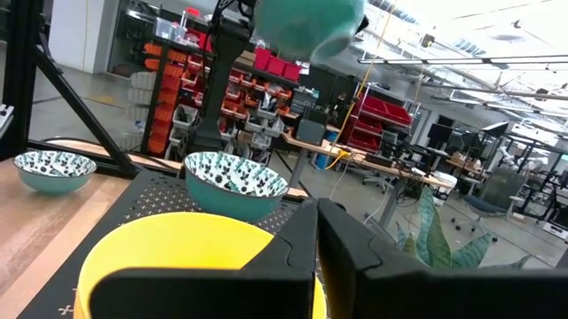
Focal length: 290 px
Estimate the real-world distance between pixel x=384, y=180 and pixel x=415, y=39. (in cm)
241 cm.
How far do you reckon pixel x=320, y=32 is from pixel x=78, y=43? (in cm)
551 cm.
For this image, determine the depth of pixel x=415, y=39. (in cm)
471 cm.
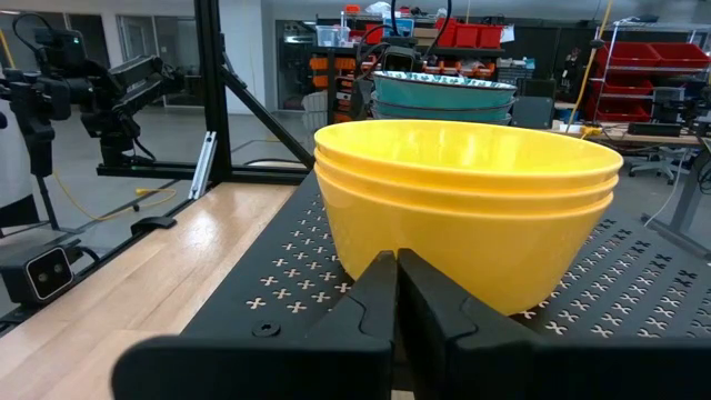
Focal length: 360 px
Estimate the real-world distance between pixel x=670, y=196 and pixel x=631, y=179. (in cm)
67 cm.
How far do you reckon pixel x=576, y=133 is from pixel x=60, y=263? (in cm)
245 cm.
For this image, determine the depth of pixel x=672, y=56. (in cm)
353 cm.
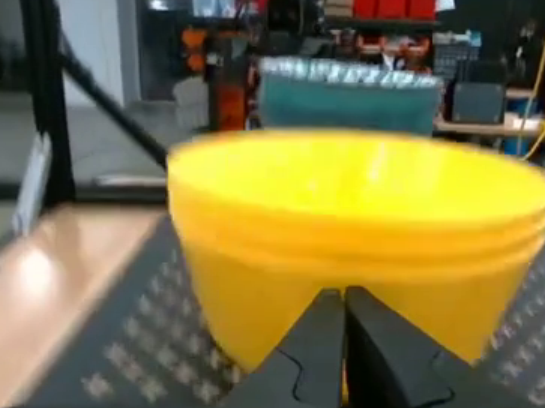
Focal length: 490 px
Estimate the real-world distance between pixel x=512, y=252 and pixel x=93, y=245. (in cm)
57 cm.
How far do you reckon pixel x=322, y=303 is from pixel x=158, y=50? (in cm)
536 cm.
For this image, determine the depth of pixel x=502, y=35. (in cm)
388 cm.
